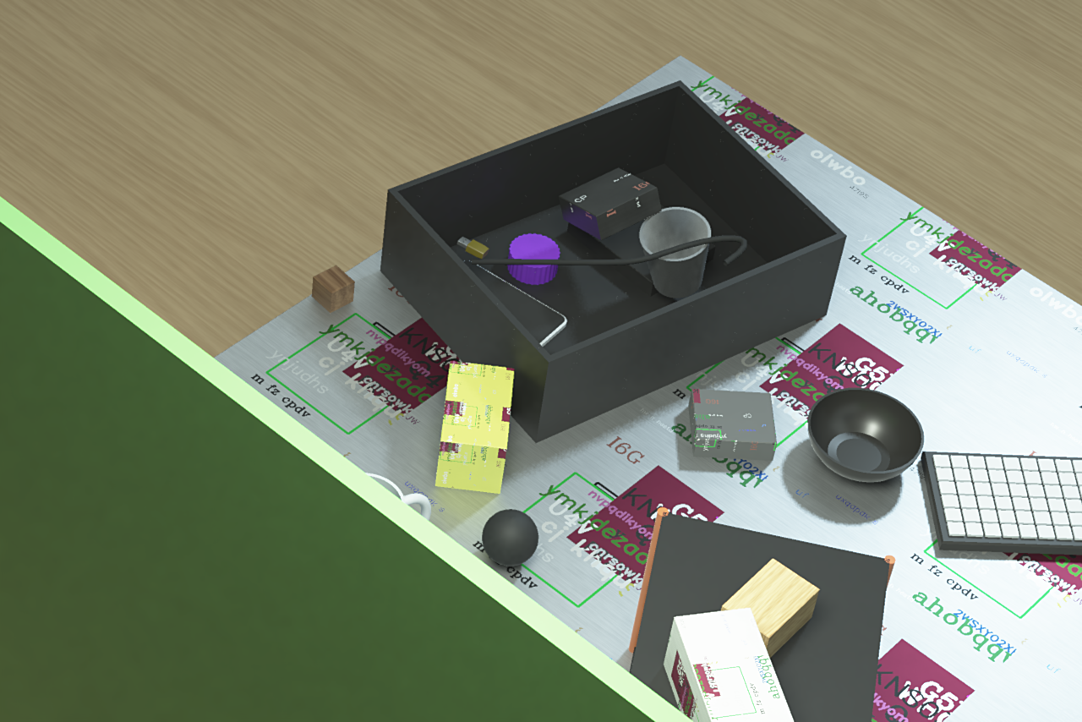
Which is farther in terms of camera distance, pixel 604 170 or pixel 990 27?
pixel 990 27

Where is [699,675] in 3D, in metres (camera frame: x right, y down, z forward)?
(0.134, 0.266, 2.267)

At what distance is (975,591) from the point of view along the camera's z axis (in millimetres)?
2730

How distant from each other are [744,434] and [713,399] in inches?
2.27

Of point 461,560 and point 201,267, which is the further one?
point 201,267

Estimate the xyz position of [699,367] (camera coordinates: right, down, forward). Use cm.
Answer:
(17.2, 0.7, 290.7)

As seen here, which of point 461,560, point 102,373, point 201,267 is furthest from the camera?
point 201,267

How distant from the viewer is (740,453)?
110.96 inches

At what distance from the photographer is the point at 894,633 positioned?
2.678 metres

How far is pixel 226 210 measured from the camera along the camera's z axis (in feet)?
14.330

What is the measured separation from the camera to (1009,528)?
9.099ft

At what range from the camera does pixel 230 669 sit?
2.353 metres

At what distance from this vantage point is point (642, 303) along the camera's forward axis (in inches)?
117.12

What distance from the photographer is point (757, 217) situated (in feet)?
9.939

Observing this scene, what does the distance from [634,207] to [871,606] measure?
0.646 metres

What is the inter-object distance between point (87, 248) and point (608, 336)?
5.606ft

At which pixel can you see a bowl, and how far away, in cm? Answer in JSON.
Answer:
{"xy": [865, 434], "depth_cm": 286.6}

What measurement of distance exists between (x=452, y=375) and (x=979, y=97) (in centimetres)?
226.4

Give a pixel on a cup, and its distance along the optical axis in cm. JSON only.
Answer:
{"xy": [681, 264], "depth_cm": 289.2}
